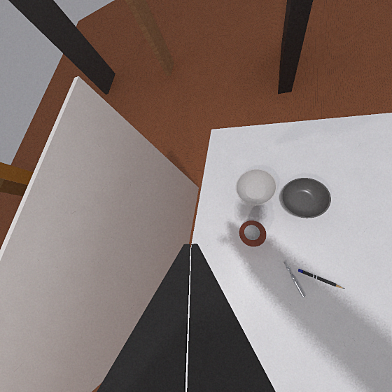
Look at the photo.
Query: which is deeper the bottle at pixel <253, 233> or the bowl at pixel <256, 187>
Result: It would be the bowl.
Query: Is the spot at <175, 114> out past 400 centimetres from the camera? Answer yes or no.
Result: No.
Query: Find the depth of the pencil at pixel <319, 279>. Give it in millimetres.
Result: Depth: 342 millimetres.
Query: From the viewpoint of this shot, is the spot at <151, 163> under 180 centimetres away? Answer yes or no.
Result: Yes.
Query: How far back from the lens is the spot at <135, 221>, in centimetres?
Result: The depth is 70.7 centimetres.
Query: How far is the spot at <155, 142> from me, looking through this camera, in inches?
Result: The depth is 68.6 inches.
